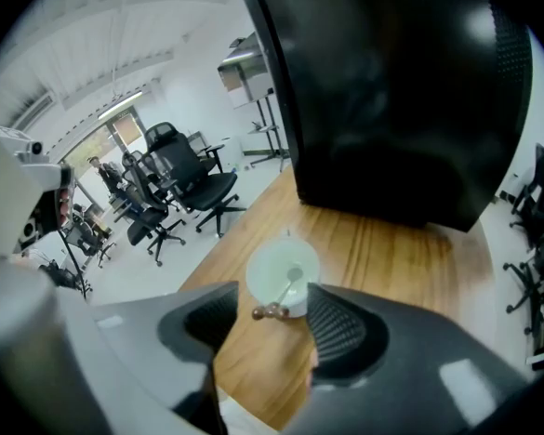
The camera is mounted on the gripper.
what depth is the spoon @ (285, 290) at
The depth is 12.5 cm.
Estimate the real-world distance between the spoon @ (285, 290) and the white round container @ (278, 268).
Close to 2.5 cm.
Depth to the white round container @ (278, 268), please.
It's about 14.4 cm away.
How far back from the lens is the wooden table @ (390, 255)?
19.1 cm.
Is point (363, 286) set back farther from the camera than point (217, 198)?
no
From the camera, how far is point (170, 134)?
Close to 104.4 cm.
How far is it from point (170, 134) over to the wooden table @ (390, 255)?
167.8 cm
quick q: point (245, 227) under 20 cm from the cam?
no
